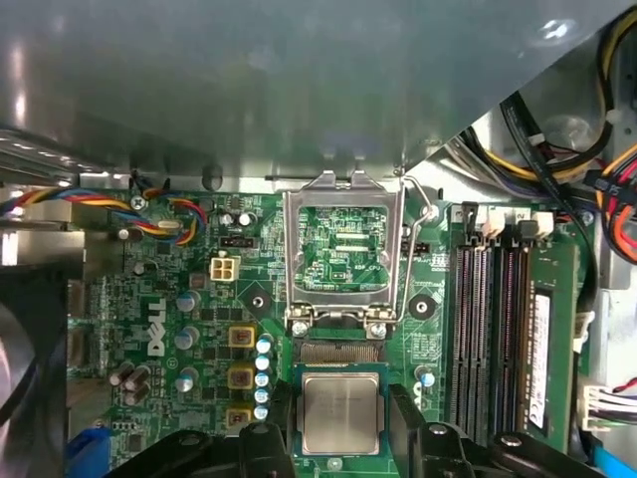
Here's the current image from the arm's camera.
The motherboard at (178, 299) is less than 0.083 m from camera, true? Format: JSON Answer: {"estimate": false}
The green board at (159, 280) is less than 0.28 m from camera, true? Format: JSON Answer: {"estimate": true}
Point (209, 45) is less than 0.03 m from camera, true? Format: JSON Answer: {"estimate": false}
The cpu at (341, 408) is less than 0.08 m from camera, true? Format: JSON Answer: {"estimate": false}
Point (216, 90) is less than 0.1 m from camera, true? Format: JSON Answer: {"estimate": true}
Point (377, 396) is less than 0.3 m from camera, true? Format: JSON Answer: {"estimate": true}
